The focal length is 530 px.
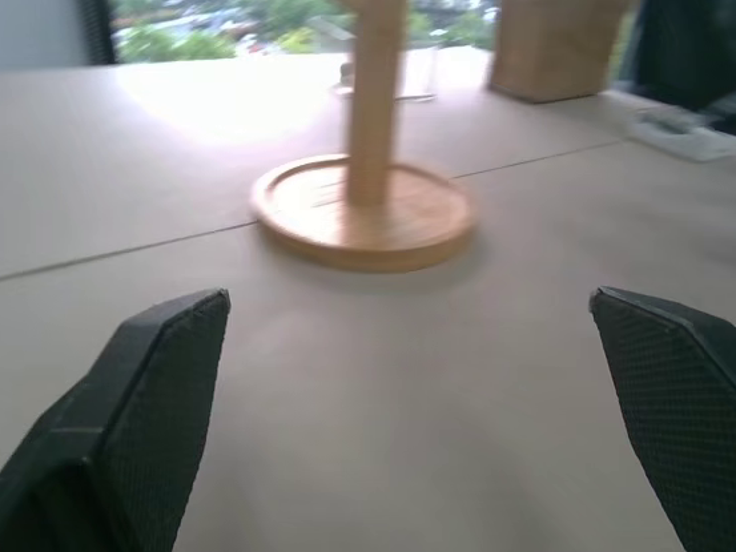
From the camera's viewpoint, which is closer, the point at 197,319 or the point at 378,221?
the point at 197,319

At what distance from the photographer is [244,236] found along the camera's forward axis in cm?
28.8

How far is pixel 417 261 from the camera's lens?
266mm

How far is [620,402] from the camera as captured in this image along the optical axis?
0.09 metres

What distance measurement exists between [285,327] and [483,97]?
1.594ft

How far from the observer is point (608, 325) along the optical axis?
3.81 inches

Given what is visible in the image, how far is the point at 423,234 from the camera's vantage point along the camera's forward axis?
0.28 meters

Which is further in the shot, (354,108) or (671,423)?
(354,108)

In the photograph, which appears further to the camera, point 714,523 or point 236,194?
point 236,194

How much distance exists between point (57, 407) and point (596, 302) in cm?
9.1

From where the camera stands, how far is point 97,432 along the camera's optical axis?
0.06 m

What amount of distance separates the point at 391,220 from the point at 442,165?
0.425 feet

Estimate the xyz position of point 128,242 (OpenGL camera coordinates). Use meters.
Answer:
(-0.121, 0.017, -0.265)

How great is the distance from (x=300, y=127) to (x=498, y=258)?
9.40 inches

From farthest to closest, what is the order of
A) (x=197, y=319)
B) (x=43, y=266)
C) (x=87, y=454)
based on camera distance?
(x=43, y=266)
(x=197, y=319)
(x=87, y=454)

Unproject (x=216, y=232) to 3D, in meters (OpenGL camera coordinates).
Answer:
(-0.083, 0.024, -0.288)

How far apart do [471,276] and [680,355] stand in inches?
7.78

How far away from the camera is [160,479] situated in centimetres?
6.8

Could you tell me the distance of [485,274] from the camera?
0.894ft

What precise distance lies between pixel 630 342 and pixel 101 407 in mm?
80

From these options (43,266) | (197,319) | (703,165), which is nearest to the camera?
(197,319)

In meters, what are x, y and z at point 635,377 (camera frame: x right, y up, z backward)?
(0.044, -0.017, -0.086)

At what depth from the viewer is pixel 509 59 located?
59.2 cm
